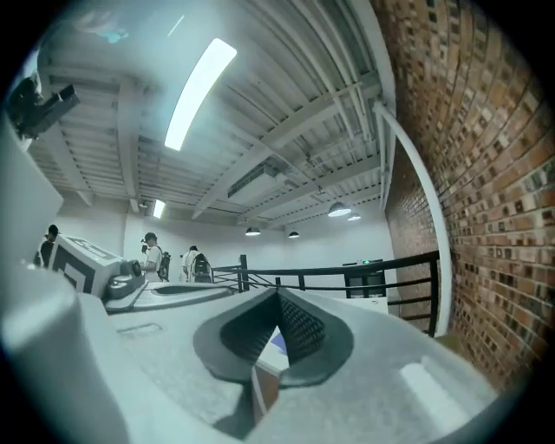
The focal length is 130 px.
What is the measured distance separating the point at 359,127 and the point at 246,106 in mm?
1742

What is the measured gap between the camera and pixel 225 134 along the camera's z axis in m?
1.692

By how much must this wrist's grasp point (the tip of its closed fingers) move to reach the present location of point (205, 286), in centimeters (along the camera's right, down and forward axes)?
(-9.0, 3.1, 4.4)

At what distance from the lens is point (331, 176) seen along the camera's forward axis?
2973 millimetres

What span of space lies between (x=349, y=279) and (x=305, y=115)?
22.341 ft

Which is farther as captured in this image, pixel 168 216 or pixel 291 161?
pixel 168 216

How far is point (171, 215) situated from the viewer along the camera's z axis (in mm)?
3582

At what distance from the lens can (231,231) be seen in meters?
5.277

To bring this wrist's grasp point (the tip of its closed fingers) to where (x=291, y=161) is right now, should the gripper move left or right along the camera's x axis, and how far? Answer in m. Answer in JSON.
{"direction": "right", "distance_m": 0.252}

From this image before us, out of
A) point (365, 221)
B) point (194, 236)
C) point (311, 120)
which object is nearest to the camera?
point (311, 120)

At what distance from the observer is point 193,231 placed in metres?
4.156

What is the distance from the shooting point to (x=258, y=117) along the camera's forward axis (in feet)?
4.989

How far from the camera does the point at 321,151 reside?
197.8 centimetres

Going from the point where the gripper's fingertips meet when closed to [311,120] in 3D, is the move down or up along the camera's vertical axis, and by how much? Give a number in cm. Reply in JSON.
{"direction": "up", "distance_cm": 128.1}

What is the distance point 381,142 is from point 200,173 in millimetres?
3285

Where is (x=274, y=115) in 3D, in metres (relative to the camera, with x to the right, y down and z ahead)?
(-0.062, -1.479, 1.522)

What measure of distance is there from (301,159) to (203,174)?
203.8 cm

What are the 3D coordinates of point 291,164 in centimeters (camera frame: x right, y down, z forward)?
(20.6, -94.5, 201.0)

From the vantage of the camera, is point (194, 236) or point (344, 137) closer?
point (344, 137)

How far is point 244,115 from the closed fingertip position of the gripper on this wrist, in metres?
2.049

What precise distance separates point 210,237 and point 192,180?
2.507 m

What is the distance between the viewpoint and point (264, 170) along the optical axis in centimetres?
230.9

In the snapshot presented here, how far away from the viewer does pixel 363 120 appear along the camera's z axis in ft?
3.857

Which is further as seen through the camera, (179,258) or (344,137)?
(179,258)

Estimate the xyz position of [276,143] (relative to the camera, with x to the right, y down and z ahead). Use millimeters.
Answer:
(-38, -1098, 1657)

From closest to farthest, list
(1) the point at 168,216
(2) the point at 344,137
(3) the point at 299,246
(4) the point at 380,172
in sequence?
1. (2) the point at 344,137
2. (4) the point at 380,172
3. (1) the point at 168,216
4. (3) the point at 299,246

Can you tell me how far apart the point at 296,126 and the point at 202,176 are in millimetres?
2202
